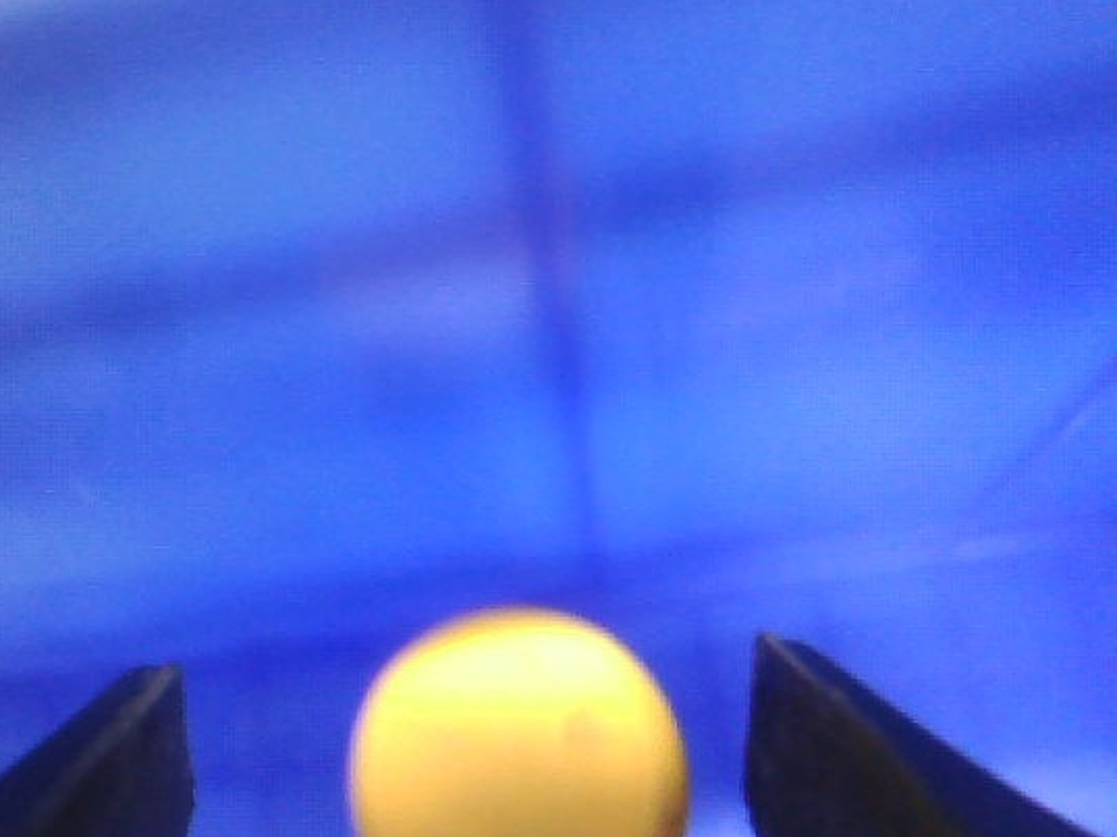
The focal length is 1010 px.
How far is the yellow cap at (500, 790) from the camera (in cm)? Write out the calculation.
Actual size ≈ 3.8 cm
Edge pixels: (351, 806), (688, 772)
Apparent size = sqrt((688 - 351)^2 + (806 - 772)^2) = 339 px
Depth = focal length * actual size / apparent size = 1010 * 3.8 / 339 = 11.3 cm
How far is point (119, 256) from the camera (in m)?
0.074
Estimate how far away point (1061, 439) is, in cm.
13.1
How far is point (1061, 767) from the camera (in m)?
0.167
